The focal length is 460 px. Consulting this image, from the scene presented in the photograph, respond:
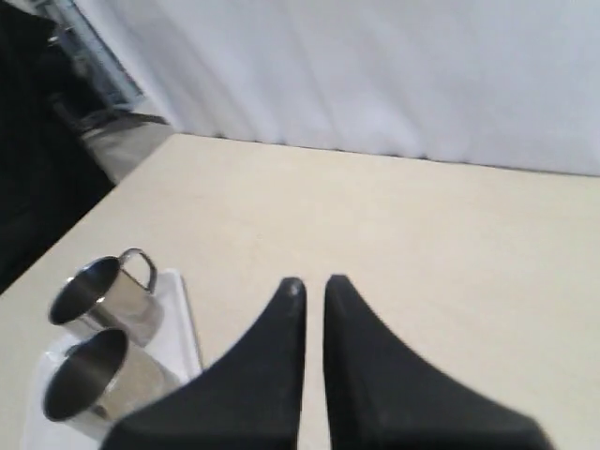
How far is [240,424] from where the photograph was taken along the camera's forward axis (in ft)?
0.178

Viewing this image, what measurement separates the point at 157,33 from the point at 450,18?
1.584ft

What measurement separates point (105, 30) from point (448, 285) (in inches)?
24.79

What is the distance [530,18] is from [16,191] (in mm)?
883

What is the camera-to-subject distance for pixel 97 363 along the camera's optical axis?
1.301ft

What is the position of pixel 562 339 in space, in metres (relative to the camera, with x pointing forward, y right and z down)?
(0.323, 0.182, 0.092)

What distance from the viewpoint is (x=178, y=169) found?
839 mm

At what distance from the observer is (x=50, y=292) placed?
706 millimetres

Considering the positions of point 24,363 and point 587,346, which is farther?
point 24,363

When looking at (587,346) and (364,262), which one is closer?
(587,346)

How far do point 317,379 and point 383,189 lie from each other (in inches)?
9.20

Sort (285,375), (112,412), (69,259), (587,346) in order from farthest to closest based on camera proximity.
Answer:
(69,259), (112,412), (587,346), (285,375)

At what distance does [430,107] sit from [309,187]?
0.200 m

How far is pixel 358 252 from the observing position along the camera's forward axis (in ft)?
1.559

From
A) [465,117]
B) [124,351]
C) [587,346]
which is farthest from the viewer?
[465,117]

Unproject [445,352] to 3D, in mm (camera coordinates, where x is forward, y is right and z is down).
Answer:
(354, 111, 111)

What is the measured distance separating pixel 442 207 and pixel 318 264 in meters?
0.140

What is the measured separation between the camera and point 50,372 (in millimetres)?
555

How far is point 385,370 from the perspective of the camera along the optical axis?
7.3cm

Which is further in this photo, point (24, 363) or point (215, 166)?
point (215, 166)

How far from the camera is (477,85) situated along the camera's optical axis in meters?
0.403

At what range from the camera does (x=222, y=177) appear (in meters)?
0.739

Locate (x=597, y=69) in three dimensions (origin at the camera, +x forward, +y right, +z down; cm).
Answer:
(32.8, 21.0, -9.6)
